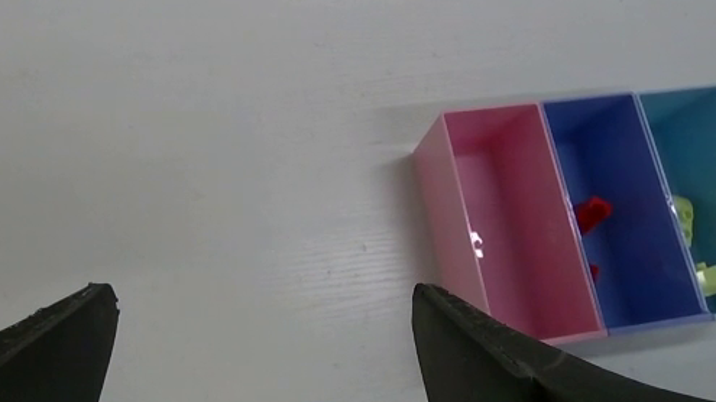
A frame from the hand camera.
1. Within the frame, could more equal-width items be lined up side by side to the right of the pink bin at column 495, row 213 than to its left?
no
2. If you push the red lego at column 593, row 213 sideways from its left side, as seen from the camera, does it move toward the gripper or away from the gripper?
away from the gripper
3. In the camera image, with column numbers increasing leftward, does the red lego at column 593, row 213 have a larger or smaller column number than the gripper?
smaller
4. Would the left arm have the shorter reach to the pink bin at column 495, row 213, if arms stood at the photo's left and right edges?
no
